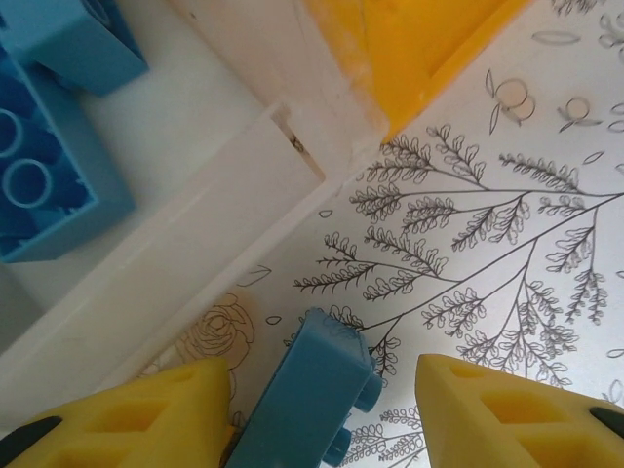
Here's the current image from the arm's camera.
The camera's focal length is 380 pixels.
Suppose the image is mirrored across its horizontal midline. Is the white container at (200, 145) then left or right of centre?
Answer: left
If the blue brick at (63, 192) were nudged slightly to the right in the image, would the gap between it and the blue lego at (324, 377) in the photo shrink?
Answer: yes
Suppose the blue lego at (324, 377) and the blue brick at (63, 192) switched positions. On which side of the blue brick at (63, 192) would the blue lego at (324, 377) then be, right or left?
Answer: left
